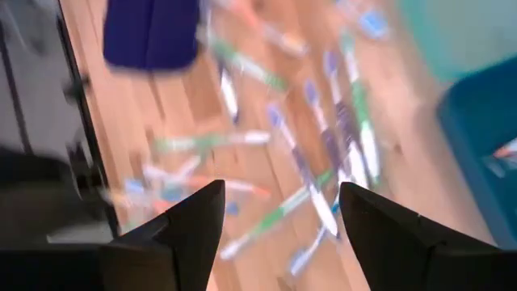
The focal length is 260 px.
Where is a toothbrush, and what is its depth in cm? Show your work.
Location: (324, 211)
Edge pixels: (270, 105), (336, 235)
Size in pixels = √((336 − 270)² + (235 − 105)²) = 146 px
Actual size ≈ 17.9 cm
Distance = focal length × actual size ÷ size in pixels = 260 × 17.9 ÷ 146 = 31.9 cm
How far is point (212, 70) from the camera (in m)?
0.36
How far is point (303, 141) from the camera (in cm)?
32.6
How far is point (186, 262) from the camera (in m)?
0.07
